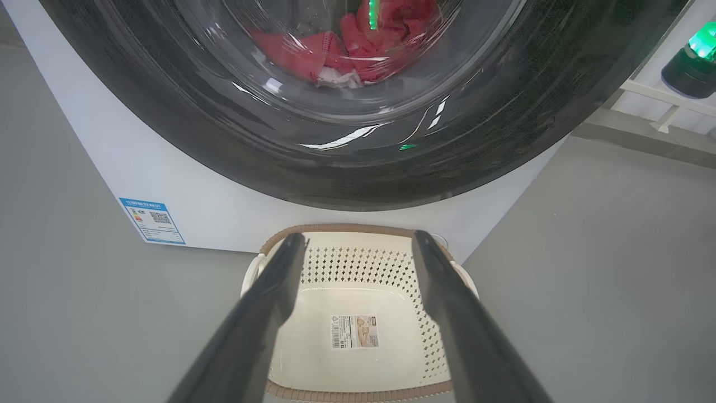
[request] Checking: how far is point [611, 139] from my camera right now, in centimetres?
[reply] About 118.9 cm.
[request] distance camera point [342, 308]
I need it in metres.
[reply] It's 0.464 m away.
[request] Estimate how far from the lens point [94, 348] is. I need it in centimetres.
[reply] I'd estimate 34.5 cm.
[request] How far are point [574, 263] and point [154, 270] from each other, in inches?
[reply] Looks like 35.7 in.
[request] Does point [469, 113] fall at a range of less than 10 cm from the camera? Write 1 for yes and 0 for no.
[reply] 0
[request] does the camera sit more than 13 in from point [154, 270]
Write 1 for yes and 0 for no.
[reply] 1
